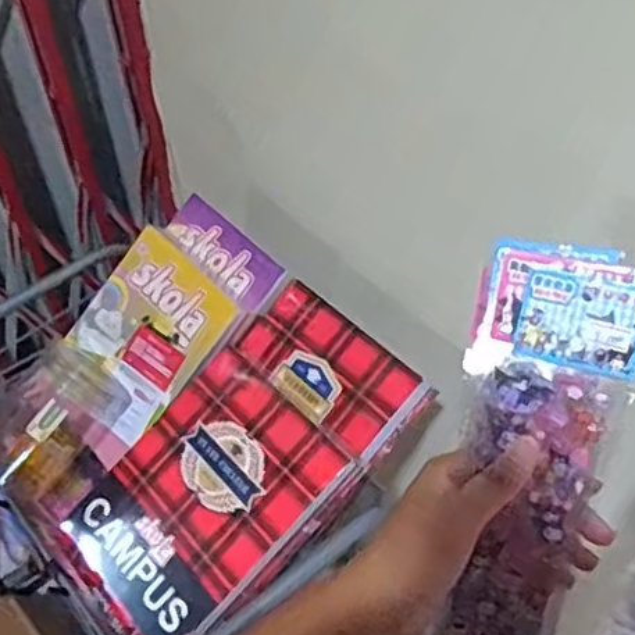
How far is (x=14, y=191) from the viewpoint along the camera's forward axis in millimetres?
1078

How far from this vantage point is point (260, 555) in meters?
0.692

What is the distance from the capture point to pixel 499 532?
43.8 centimetres

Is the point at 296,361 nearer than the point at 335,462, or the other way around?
the point at 335,462

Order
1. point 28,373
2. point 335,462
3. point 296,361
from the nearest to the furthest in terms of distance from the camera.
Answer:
point 335,462 < point 296,361 < point 28,373

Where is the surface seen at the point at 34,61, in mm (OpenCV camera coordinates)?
(-336, -303, 975)

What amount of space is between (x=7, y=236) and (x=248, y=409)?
1.697ft

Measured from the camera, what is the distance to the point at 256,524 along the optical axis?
703 mm

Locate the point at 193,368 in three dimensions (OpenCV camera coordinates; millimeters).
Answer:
(-121, 50, 804)

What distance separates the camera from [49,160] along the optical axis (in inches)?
42.22

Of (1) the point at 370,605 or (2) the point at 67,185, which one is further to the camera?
(2) the point at 67,185

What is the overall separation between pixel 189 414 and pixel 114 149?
494 millimetres

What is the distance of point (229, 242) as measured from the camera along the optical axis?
2.837 ft

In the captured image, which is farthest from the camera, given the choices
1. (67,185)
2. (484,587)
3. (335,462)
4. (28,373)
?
(67,185)

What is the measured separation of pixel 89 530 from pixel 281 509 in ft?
0.639

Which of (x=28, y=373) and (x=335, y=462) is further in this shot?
(x=28, y=373)

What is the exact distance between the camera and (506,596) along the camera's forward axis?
44.9 centimetres

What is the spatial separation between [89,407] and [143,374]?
0.209 ft

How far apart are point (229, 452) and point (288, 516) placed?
8.4 centimetres

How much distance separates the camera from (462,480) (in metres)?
0.425

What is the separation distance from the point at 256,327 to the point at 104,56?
0.446 m

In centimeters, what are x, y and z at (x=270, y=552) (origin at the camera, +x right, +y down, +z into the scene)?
(-4.0, 19.8, 69.3)

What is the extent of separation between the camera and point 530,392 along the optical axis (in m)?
0.415
